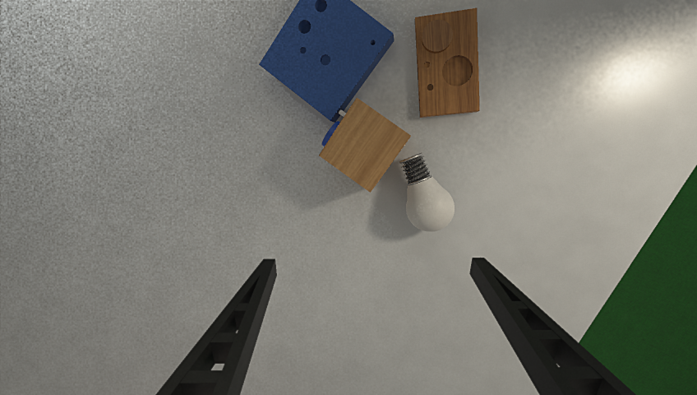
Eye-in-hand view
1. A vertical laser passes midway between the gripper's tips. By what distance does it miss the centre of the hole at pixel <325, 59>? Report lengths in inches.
roughly 6 inches
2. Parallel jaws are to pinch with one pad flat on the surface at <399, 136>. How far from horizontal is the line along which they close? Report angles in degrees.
roughly 90°
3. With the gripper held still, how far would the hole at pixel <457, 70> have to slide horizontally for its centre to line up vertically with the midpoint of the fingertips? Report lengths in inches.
roughly 5 inches
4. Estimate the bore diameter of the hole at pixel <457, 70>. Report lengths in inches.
roughly 1 inch
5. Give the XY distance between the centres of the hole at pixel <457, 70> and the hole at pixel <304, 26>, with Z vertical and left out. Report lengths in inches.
roughly 6 inches
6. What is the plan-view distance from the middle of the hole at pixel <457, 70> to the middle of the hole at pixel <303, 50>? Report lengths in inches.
roughly 6 inches
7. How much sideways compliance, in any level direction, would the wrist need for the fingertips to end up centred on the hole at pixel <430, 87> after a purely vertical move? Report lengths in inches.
roughly 4 inches
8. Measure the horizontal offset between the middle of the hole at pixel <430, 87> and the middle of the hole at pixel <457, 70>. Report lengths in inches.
roughly 1 inch
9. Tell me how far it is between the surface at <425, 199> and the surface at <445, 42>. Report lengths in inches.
roughly 6 inches
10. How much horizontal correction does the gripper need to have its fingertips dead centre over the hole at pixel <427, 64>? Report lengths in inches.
roughly 5 inches
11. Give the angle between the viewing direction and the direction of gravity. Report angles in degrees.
roughly 13°
